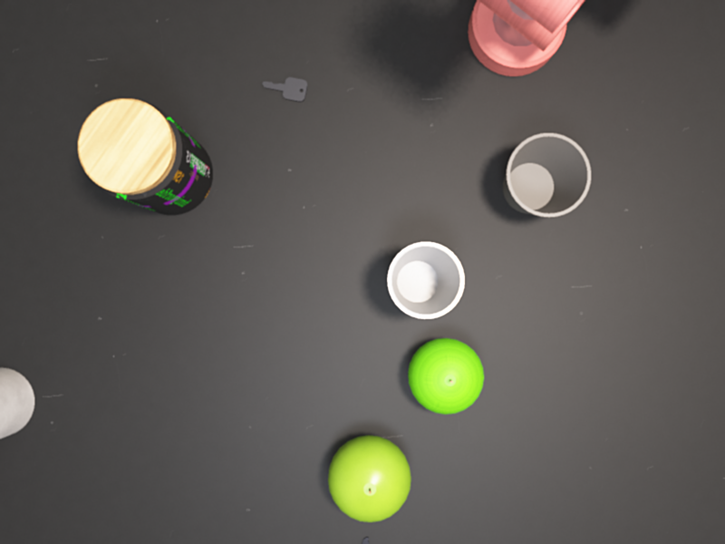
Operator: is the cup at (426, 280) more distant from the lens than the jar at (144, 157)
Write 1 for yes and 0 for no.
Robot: 1
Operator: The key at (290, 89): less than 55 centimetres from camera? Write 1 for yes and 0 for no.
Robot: 0
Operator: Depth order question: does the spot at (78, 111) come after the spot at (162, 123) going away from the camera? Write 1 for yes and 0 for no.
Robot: 1
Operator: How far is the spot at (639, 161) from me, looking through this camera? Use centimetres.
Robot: 70.9 centimetres.
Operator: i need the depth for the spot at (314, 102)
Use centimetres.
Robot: 71.1 centimetres.
